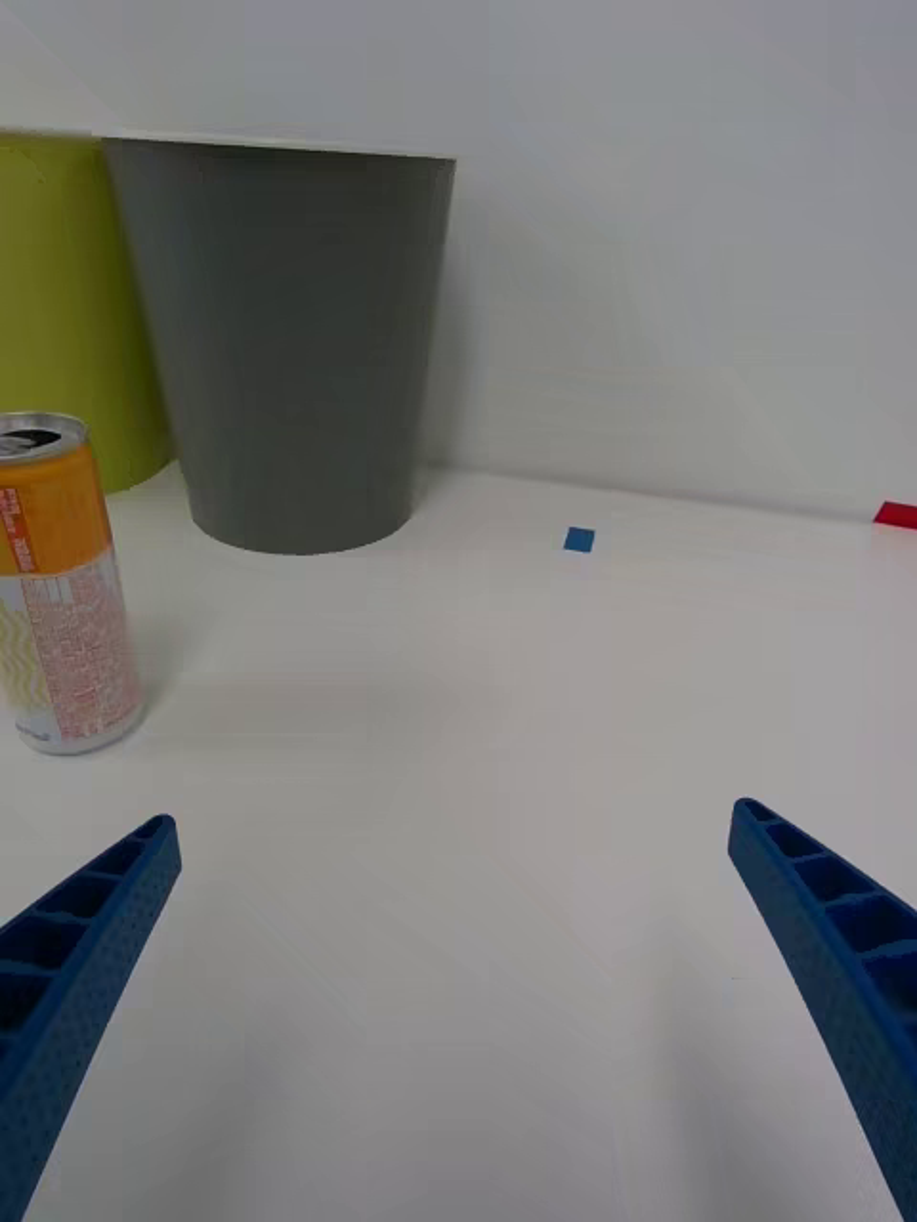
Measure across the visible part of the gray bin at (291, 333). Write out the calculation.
Real size ≈ 22.4 cm
Opposite edges: (252, 548), (280, 150)
Size in pixels = √((280 - 252)² + (548 - 150)²) = 399 px
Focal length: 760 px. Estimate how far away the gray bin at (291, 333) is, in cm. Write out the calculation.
Depth = focal length · real size / size in pixels = 760 · 22.4 / 399 = 42.7 cm
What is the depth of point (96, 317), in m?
0.486
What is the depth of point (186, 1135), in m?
0.195
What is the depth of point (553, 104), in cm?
47.4
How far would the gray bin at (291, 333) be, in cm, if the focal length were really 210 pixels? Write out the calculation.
Depth = focal length · real size / size in pixels = 210 · 22.4 / 399 = 11.8 cm
